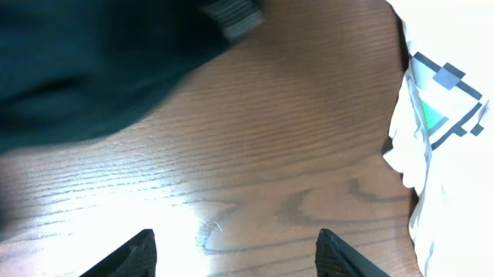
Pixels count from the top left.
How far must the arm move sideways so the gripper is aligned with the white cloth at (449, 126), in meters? Right 0.202m.
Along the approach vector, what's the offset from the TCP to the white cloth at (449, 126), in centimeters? Approx. 17.4cm.
